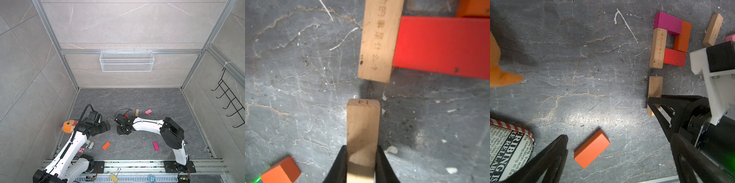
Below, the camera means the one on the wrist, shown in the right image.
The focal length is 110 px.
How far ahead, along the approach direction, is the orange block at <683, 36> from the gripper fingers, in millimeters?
196 millimeters

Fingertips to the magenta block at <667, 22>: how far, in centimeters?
22.7 centimeters

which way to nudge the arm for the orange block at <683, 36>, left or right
right

